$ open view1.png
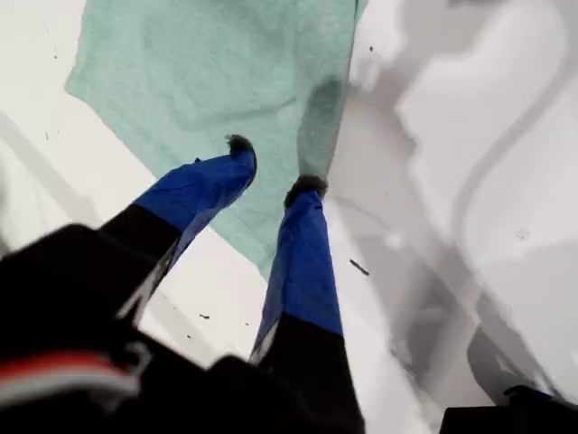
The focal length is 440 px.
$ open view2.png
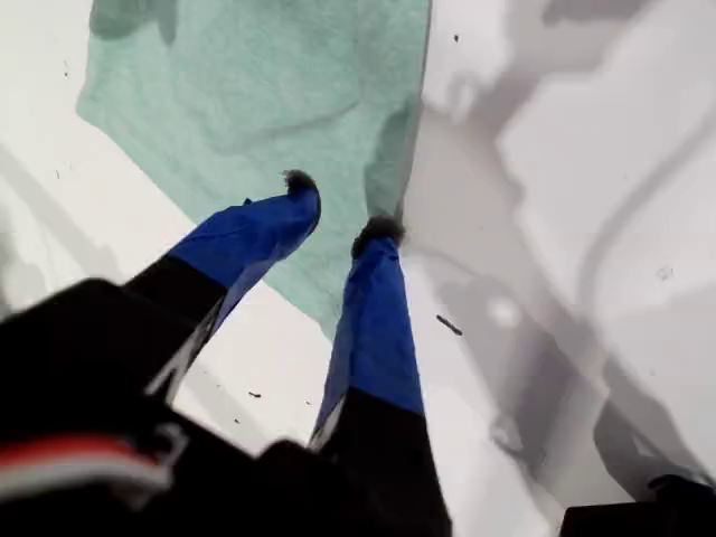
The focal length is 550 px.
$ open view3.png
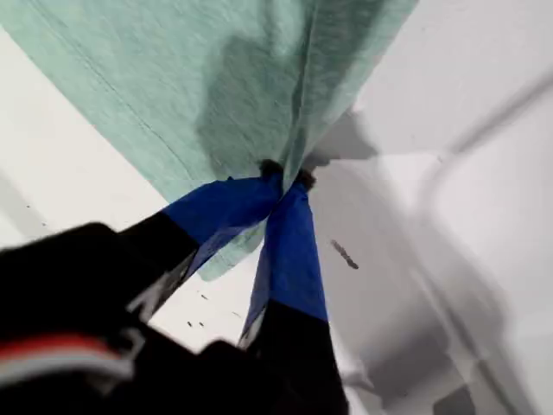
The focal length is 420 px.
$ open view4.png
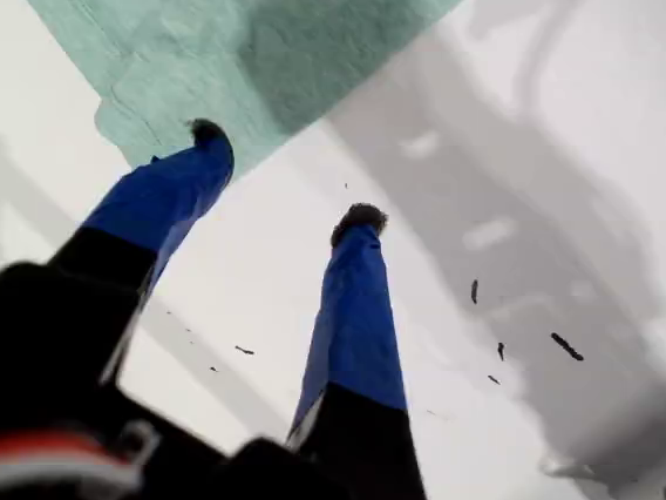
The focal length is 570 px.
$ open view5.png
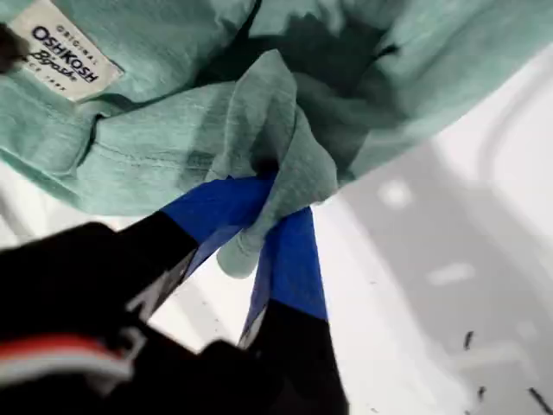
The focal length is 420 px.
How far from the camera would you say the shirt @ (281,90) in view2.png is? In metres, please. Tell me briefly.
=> Depth: 0.291 m.
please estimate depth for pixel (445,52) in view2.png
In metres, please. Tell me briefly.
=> 0.246 m or so.
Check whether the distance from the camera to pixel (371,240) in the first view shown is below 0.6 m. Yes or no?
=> Yes
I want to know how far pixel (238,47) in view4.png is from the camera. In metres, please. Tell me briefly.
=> About 0.191 m from the camera.
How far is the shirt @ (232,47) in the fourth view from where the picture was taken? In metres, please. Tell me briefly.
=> Depth: 0.191 m.
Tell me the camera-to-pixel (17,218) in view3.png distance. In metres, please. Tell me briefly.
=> 0.264 m.
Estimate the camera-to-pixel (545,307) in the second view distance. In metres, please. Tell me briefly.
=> I'd estimate 0.250 m.
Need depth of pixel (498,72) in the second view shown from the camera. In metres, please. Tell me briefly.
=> Around 0.237 m.
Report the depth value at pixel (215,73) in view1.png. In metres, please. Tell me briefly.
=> About 0.307 m from the camera.
